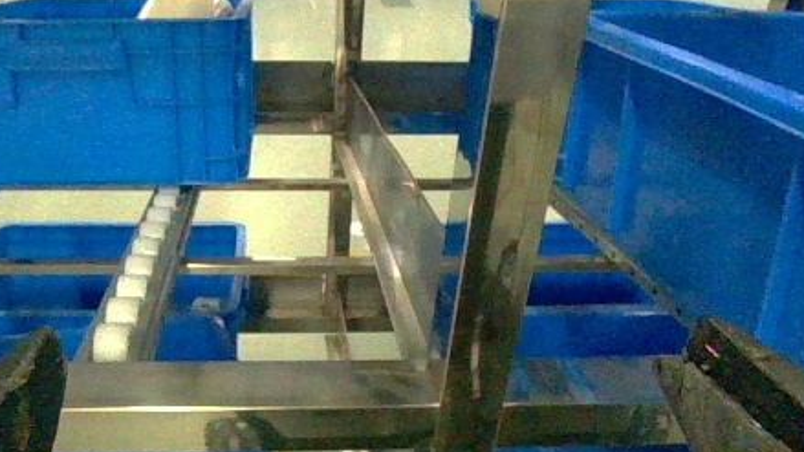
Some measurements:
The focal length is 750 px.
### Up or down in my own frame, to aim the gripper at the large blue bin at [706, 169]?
down

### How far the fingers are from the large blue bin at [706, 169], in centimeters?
44.3 cm

